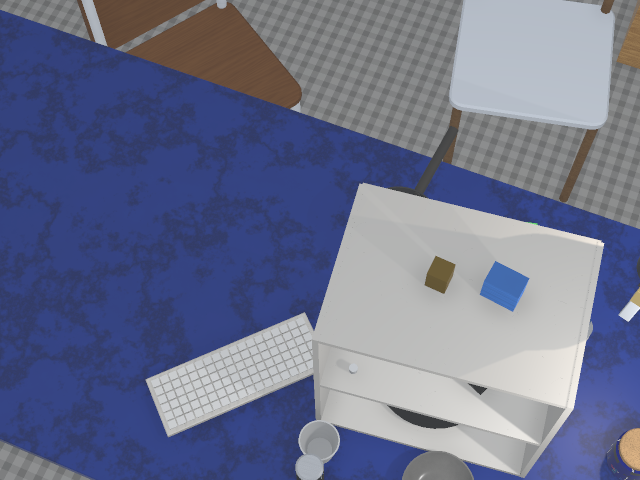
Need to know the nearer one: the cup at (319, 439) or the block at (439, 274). The block.
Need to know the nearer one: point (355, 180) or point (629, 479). Point (629, 479).
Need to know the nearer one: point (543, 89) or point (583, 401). Point (583, 401).
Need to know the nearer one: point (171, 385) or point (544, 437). Point (544, 437).
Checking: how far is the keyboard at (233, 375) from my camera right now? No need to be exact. 2.1 m.
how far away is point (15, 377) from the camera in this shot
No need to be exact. 2.2 m.
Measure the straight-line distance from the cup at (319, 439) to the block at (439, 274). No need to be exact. 0.6 m.
